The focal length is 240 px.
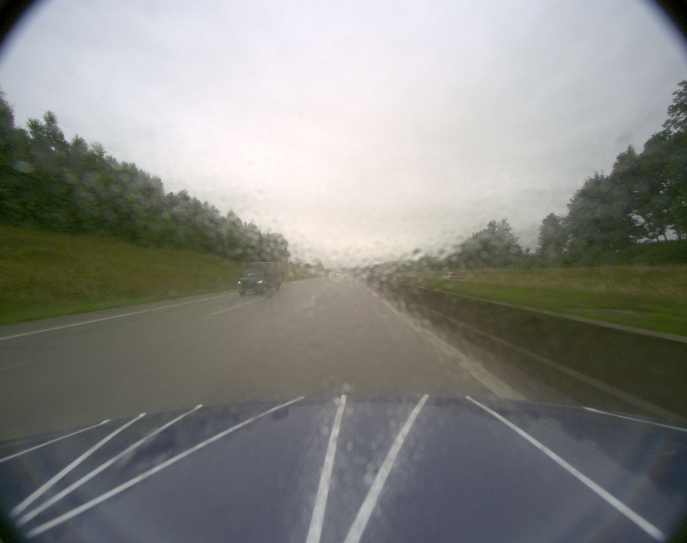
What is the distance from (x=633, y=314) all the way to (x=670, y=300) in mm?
19533

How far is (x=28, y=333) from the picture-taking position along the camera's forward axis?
7587mm

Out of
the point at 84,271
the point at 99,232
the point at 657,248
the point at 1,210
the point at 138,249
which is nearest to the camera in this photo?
the point at 84,271

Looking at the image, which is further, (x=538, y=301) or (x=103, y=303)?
(x=103, y=303)

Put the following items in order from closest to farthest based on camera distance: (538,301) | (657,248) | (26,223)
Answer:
(538,301)
(26,223)
(657,248)

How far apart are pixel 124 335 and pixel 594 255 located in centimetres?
5608

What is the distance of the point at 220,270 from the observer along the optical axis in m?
36.3

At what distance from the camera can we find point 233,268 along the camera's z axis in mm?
41580

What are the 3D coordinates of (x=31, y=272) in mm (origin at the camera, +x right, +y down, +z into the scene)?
(-18638, -118, 14349)

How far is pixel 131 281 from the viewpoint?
61.2 feet

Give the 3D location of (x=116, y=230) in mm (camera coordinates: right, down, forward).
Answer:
(-26208, -4987, 27719)

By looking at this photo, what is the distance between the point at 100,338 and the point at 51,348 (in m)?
0.89

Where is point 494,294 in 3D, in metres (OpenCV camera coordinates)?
(4.78, 0.64, 7.71)

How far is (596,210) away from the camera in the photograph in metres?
42.9

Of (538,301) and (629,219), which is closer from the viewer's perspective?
(538,301)

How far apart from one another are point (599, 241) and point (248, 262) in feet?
228

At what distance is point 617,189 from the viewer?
4025cm

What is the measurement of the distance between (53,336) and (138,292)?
500 inches

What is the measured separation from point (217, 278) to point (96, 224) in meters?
12.5

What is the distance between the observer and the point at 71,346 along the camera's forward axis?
609cm

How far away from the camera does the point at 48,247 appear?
18506 millimetres

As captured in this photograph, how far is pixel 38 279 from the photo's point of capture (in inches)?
541

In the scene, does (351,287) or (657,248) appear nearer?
(351,287)
